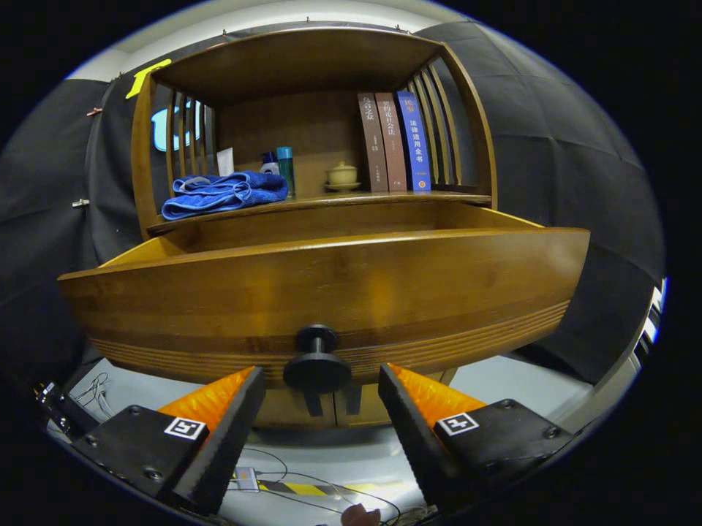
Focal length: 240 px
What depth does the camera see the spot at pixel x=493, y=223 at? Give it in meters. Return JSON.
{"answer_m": 0.266}
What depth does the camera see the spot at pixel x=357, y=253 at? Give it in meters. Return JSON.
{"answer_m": 0.136}
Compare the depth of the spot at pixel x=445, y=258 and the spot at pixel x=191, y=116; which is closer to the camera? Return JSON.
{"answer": "spot at pixel x=445, y=258"}
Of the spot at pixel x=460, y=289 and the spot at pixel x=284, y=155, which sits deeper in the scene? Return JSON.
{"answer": "spot at pixel x=284, y=155"}
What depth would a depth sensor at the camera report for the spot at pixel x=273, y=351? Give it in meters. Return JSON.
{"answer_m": 0.150}
